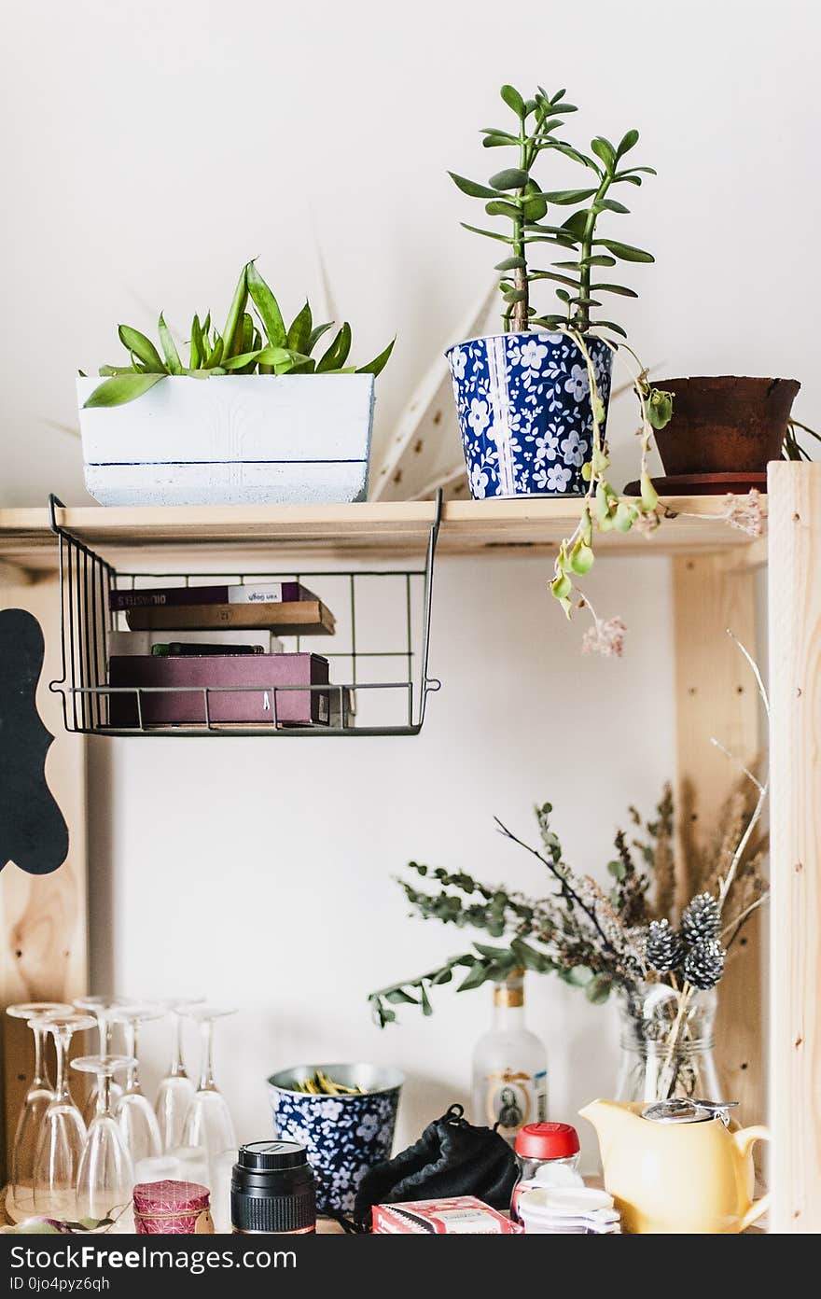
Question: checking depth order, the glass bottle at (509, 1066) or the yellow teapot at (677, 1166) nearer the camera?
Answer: The yellow teapot is nearer.

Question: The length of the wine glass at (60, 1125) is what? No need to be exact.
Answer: Roughly 0.2 meters at its longest.

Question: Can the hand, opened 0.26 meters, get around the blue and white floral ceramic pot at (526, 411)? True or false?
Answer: True.

